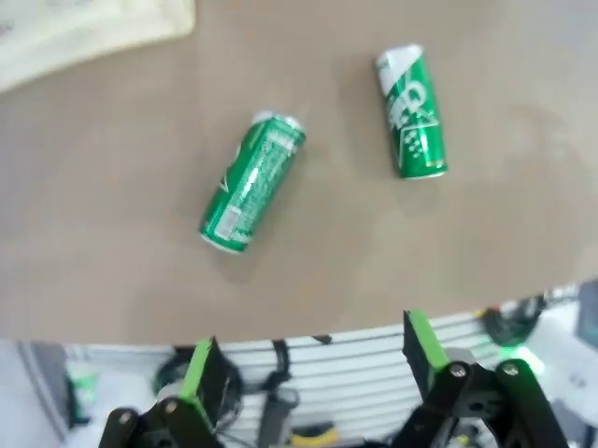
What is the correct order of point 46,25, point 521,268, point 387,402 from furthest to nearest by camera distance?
point 387,402
point 521,268
point 46,25

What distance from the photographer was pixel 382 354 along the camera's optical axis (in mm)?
548

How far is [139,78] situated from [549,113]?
1.709 feet

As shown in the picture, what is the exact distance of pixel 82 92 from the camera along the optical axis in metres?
0.29

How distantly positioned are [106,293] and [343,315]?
0.878 ft

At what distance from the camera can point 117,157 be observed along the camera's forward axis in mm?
308

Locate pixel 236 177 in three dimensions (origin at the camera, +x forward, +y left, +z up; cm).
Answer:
(28.6, 4.9, 4.6)

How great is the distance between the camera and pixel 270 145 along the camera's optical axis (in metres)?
0.28

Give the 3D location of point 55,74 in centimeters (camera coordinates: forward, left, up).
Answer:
(27.5, 26.0, 17.2)

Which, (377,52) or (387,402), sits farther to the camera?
(387,402)

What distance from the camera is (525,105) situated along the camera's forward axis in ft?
1.15

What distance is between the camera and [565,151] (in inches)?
14.89

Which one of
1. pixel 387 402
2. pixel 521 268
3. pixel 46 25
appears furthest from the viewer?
pixel 387 402

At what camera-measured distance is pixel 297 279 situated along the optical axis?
365 millimetres

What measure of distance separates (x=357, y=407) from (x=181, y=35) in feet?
2.06

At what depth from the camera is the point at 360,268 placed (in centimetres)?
37.9

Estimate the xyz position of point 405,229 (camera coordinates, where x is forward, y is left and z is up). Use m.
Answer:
(0.381, -0.129, 0.003)

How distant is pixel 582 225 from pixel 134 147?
2.127ft

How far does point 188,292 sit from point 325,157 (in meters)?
0.20

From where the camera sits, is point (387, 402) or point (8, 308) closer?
point (8, 308)

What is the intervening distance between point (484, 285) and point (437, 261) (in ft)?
0.28

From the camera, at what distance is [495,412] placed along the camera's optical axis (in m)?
0.09

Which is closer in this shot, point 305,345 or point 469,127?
point 469,127
